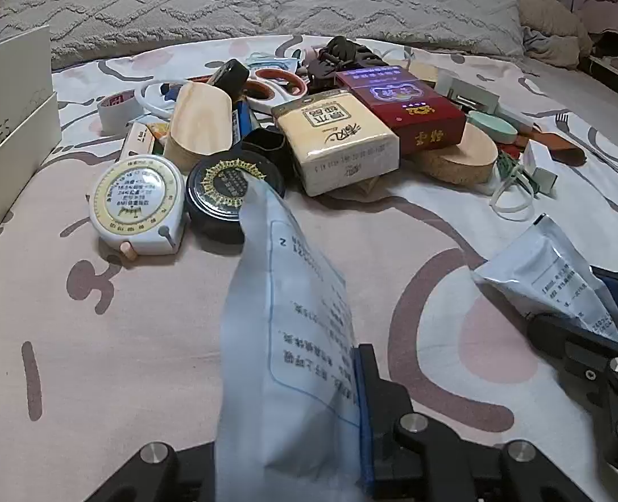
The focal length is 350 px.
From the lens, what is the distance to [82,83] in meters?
0.358

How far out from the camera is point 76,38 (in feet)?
1.519

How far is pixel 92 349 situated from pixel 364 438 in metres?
0.108

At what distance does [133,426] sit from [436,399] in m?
0.104

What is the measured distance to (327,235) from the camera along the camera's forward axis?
169 millimetres

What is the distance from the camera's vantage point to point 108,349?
0.117 metres

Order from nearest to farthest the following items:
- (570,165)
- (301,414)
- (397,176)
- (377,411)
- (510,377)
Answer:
(301,414)
(377,411)
(510,377)
(397,176)
(570,165)

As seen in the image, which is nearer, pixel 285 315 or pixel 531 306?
pixel 285 315

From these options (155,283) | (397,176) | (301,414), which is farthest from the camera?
(397,176)

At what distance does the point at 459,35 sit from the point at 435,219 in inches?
28.64

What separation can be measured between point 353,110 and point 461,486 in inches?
7.44

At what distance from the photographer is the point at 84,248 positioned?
0.514 feet

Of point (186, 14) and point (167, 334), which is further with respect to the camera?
point (186, 14)

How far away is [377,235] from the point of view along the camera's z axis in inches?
6.63

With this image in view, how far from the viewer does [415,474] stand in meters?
0.066

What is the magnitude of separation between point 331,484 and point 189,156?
0.561 ft

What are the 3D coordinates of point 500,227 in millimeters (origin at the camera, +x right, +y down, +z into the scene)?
(110, -15, 181)

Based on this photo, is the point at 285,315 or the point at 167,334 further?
the point at 167,334

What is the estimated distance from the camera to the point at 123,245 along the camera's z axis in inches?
5.79

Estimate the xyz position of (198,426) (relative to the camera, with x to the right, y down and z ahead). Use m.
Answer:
(-0.037, 0.056, 0.099)

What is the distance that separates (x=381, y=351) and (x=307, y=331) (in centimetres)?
5.9

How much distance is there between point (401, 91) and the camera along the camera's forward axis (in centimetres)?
21.2

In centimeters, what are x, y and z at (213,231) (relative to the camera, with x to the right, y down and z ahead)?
(-4.5, -0.9, 15.9)
